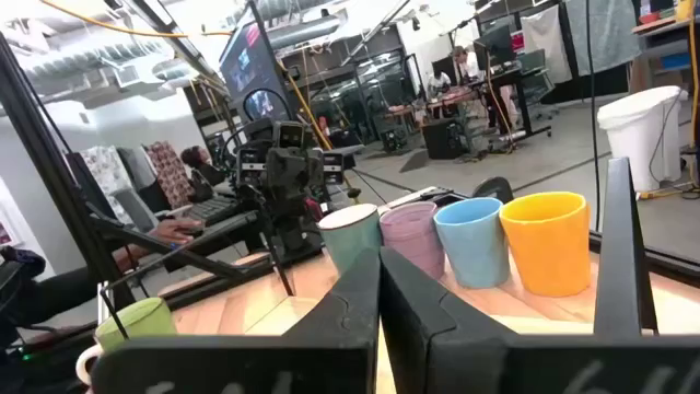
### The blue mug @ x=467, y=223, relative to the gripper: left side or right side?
The blue mug @ x=467, y=223? right.

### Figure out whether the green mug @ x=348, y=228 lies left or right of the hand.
Left, no doubt.

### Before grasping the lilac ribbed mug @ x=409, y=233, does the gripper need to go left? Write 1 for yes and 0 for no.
0

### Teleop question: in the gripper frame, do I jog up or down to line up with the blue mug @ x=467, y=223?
It's down in the gripper's frame.

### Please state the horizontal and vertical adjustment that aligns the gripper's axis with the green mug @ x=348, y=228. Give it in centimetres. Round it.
Shift 1 centimetre left and 16 centimetres down.

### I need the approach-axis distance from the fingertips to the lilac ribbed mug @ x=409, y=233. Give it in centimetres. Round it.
Roughly 35 centimetres.

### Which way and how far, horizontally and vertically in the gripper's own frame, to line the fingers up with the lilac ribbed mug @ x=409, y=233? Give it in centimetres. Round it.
Go 7 centimetres right and 16 centimetres down.

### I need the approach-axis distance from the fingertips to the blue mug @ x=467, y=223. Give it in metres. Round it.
I'd say 0.30 metres.

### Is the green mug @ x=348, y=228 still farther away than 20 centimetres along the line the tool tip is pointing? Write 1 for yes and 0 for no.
1

